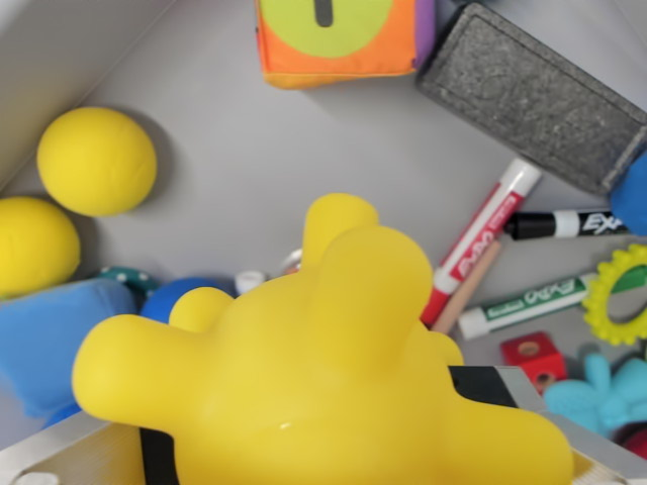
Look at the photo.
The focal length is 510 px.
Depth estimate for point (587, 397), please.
32.5 cm.

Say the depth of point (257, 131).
31.5 cm.

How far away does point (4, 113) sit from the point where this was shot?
25.6 cm.

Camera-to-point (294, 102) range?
30.9 cm.

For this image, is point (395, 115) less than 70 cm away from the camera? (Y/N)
Y.

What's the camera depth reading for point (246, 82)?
30.6 cm.

